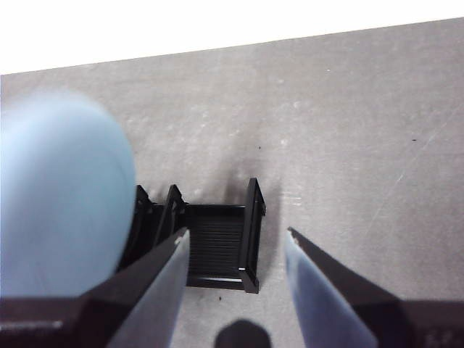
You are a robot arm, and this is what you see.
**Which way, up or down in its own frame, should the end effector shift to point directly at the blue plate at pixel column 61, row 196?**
down

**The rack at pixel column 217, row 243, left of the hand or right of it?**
left

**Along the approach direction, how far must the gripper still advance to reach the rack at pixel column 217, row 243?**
10.5 in

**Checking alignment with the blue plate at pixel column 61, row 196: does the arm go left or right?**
left

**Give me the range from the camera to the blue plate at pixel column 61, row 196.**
10.7 in

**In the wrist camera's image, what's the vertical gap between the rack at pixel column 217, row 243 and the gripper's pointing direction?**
7.0 in down

